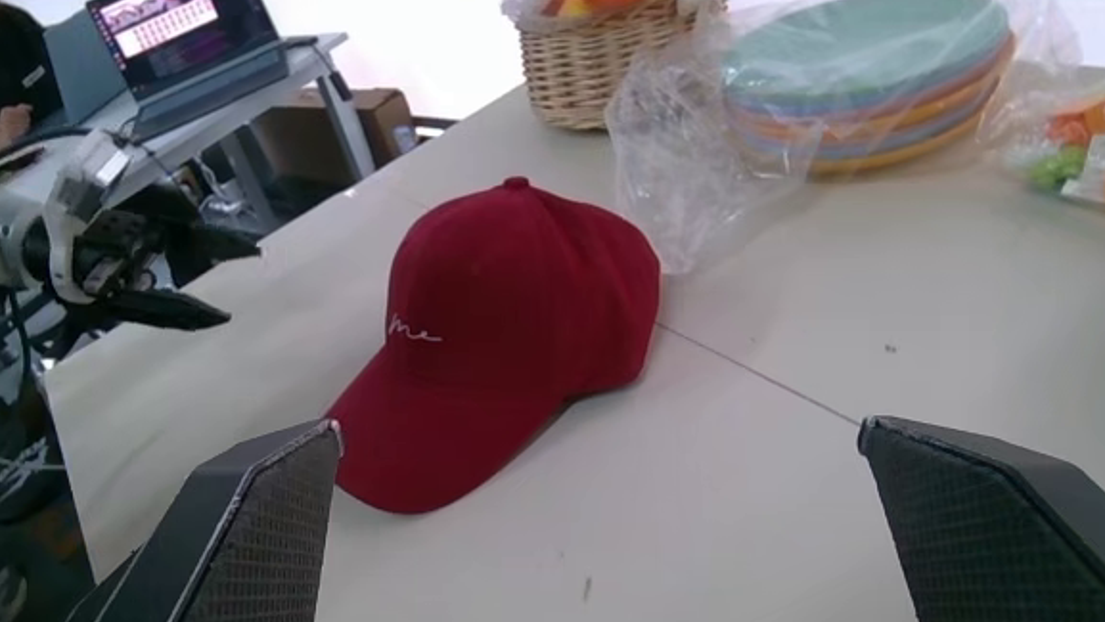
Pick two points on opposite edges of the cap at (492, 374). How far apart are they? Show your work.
Real size ≈ 20.5 cm
Edge pixels: (436, 507), (567, 199)
Size in pixels = √((567 - 436)² + (507 - 199)²) = 335 px
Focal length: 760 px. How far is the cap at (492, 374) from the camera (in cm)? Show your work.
Depth = focal length × real size / size in pixels = 760 × 20.5 / 335 = 46.5 cm
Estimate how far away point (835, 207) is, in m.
0.54
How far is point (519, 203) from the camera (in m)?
0.46
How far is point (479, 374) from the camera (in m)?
0.46
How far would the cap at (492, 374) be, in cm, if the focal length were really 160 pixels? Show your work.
Depth = focal length × real size / size in pixels = 160 × 20.5 / 335 = 9.8 cm
